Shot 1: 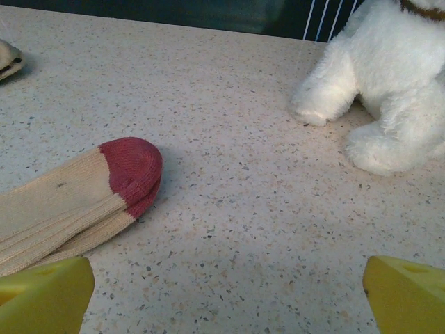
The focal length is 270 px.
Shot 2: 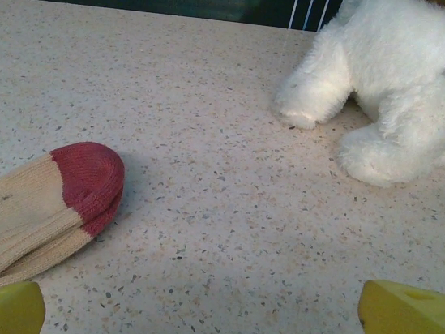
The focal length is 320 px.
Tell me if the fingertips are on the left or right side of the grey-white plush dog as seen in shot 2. left
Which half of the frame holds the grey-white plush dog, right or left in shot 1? right
